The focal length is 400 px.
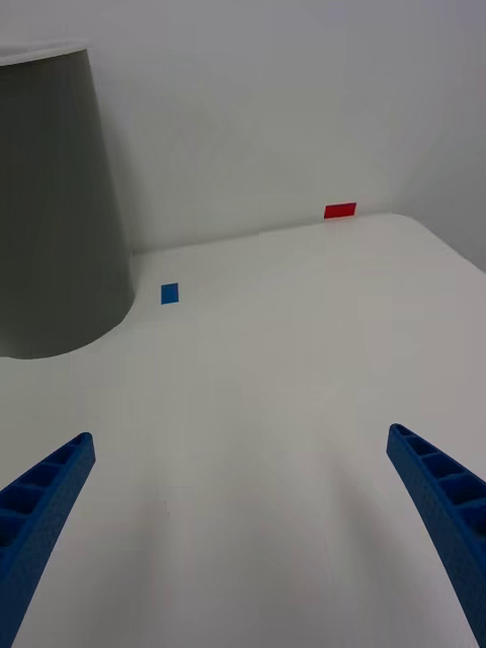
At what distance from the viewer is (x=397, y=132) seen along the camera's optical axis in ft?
1.614

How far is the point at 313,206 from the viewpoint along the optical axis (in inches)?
21.08

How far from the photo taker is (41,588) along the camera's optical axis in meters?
0.221

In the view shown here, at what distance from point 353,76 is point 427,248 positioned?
21.3 cm

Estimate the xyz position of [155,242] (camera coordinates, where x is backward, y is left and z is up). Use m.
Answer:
(-0.521, 0.113, 0.108)

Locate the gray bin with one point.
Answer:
(50, 201)

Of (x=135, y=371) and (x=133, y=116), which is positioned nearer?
(x=135, y=371)

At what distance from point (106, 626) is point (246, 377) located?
0.613 ft

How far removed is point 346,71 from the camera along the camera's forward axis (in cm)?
44.0

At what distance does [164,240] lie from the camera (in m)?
0.522

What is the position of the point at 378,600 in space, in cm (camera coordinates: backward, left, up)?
(-20.4, -7.1, -14.4)

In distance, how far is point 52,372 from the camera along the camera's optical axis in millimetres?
356

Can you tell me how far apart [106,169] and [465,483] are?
34.8 cm

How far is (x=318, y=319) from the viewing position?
38.4cm

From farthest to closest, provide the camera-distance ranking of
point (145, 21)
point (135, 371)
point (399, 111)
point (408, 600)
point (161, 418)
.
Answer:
point (399, 111), point (145, 21), point (135, 371), point (161, 418), point (408, 600)

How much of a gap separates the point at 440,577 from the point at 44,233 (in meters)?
0.345

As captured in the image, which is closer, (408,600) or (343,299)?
(408,600)

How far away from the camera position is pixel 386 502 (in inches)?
9.57
